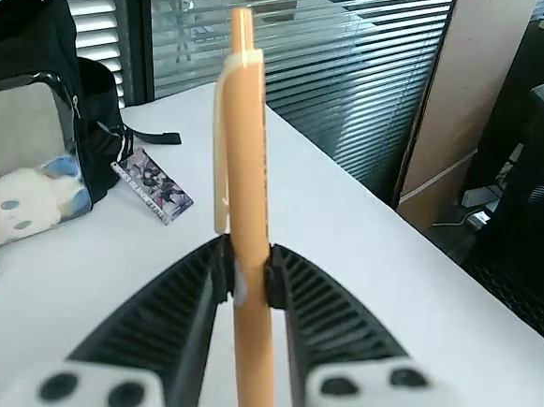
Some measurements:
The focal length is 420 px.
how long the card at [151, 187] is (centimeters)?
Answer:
I'd say 9.6 cm.
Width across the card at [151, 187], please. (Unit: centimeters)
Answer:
I'd say 4.7 cm.
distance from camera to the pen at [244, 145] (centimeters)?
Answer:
I'd say 12.5 cm.
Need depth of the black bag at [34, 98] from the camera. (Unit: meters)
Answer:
Around 0.392 m.
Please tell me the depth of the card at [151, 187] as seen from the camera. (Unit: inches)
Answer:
About 20.4 in from the camera.
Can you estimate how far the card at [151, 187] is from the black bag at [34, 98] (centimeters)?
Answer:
About 16.8 cm.
